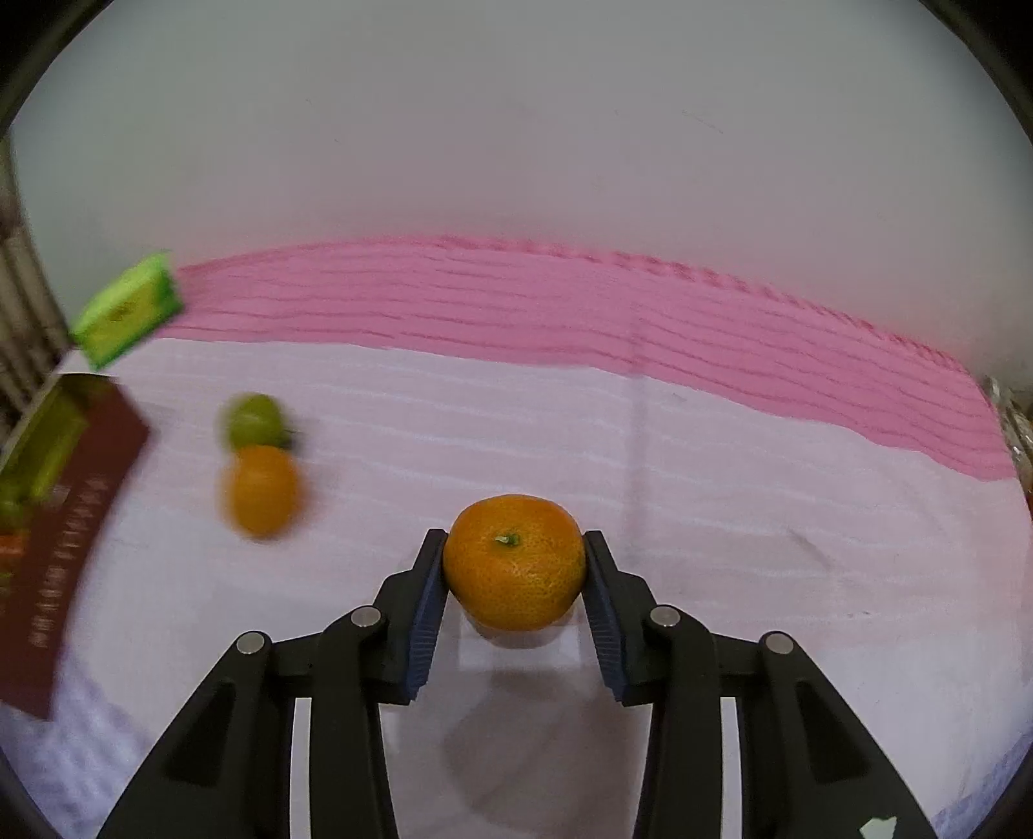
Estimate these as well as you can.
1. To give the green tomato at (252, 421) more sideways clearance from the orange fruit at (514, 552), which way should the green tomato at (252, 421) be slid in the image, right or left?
left
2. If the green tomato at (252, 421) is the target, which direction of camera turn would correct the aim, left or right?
left
